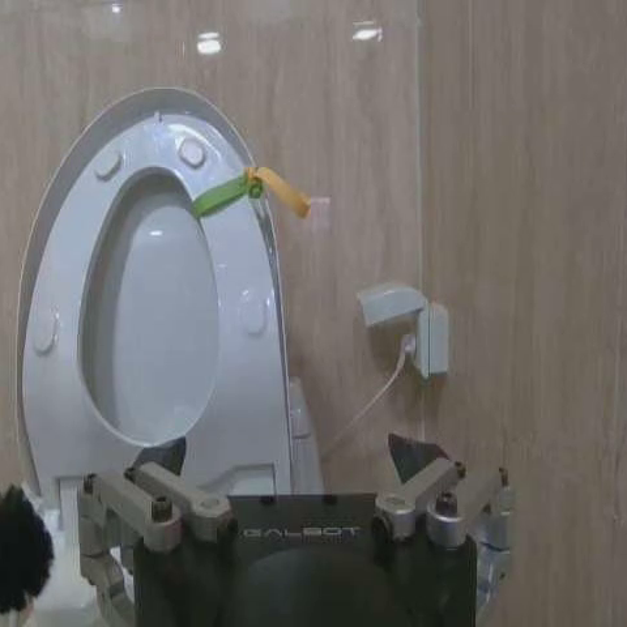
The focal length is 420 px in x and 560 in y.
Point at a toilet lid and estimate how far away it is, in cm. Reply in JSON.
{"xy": [152, 329], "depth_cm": 64.8}
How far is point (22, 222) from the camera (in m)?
0.92
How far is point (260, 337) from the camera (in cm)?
56.5
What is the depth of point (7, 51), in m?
0.88
